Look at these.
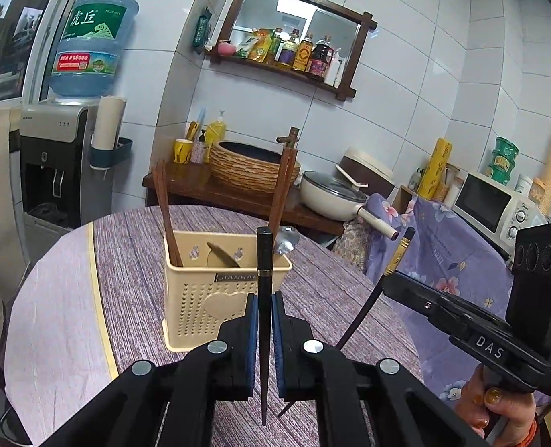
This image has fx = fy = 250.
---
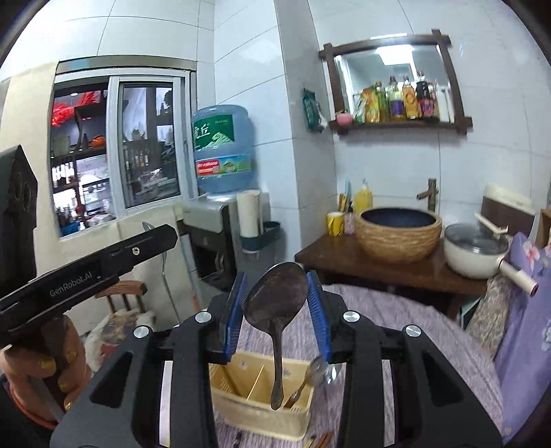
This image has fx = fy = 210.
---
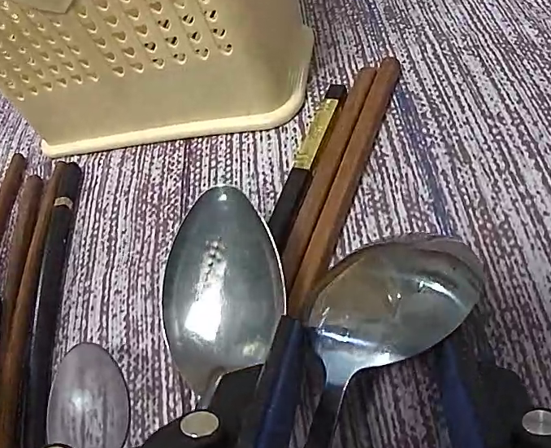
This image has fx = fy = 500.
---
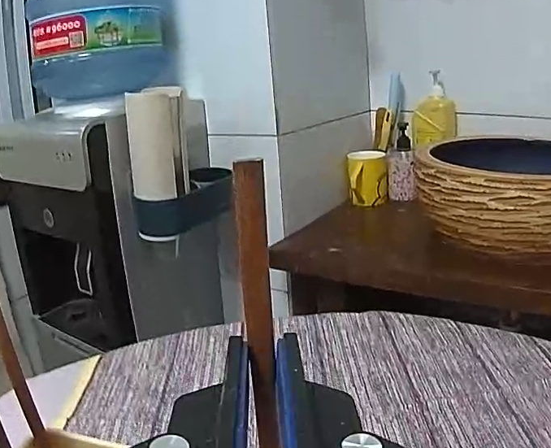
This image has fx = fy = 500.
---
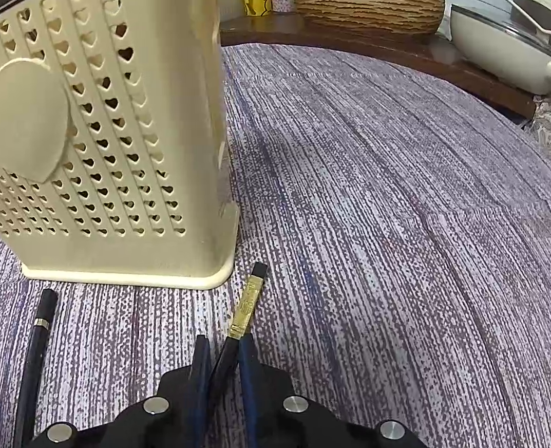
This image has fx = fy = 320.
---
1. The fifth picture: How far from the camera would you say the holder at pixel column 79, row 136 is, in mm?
84
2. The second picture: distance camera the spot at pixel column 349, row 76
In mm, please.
907
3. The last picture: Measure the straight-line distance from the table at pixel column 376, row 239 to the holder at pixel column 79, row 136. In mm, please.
147
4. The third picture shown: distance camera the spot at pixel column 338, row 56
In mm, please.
195
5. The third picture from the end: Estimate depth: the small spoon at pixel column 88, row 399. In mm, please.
146
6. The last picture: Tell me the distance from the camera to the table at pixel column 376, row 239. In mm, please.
167
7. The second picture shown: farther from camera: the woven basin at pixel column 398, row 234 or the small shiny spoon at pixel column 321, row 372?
woven basin
